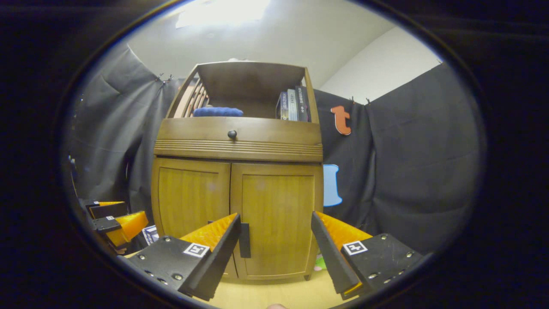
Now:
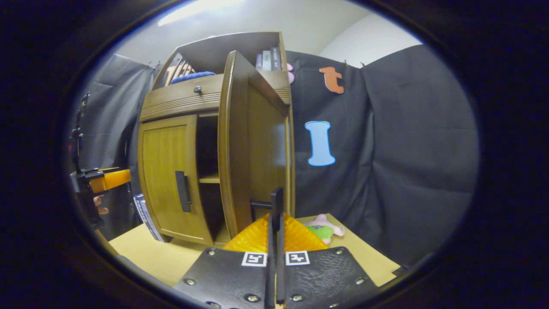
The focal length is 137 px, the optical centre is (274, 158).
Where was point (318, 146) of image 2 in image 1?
[328, 189]
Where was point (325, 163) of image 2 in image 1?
[334, 203]
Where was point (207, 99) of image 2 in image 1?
[242, 148]
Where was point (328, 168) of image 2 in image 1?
[335, 207]
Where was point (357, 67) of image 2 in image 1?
[363, 104]
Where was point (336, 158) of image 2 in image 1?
[342, 198]
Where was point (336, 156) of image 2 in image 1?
[343, 196]
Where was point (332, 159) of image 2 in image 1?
[339, 199]
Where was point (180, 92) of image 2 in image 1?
[207, 131]
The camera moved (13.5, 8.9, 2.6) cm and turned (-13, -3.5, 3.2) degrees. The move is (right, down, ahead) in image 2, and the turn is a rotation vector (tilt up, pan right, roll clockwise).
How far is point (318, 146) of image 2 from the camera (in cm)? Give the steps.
Match in image 1: (328, 189)
Lens distortion: too large to triangulate
Estimated depth ~ 83.1 cm
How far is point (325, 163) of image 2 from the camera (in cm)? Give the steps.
Match in image 1: (334, 203)
Lens distortion: too large to triangulate
Estimated depth ~ 83.4 cm
